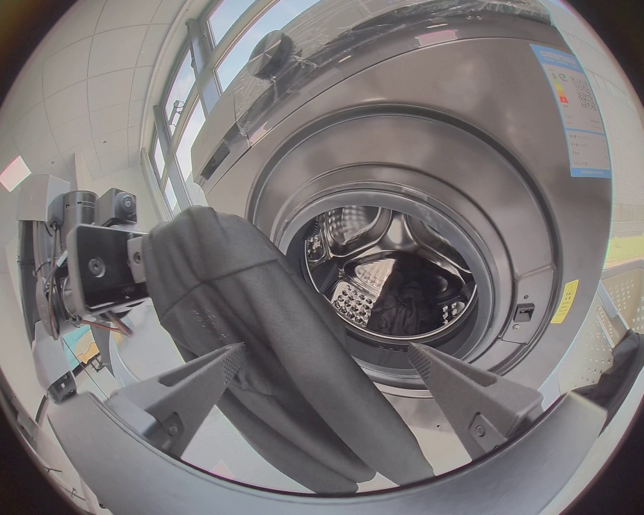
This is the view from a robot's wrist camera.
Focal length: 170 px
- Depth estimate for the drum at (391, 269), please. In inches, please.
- 20 inches
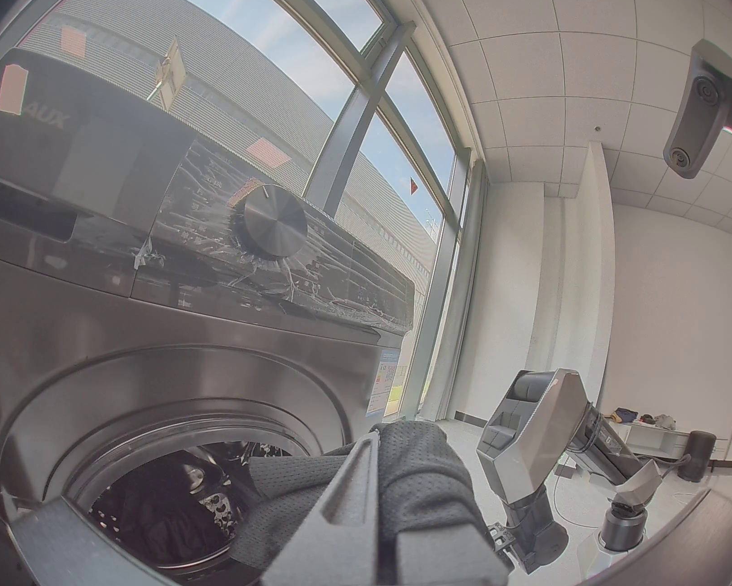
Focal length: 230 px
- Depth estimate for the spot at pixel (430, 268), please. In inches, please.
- 80 inches
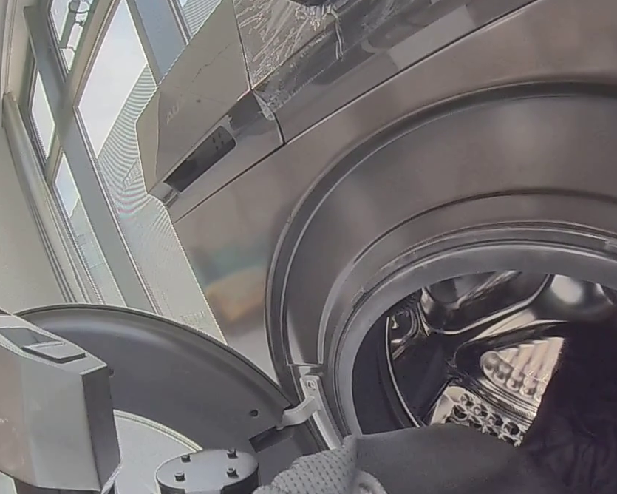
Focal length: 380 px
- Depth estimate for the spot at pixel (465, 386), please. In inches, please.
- 22 inches
